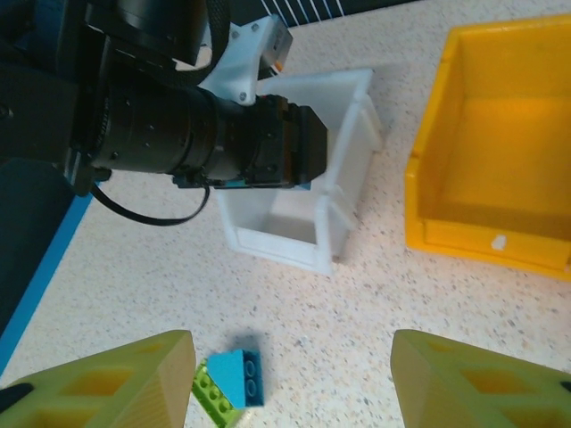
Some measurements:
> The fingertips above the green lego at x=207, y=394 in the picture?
yes
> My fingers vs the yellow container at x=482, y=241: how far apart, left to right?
right: 136 mm
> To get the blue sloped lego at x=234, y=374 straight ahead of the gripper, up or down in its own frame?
down
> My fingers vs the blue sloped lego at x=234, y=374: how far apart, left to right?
left: 48 mm
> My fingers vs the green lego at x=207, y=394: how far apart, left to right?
left: 78 mm
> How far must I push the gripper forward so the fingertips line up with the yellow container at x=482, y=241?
145 mm
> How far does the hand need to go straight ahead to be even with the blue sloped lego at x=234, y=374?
142 mm
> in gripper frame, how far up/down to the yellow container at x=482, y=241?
down: 51 mm
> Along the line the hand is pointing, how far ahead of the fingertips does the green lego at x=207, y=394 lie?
154 mm
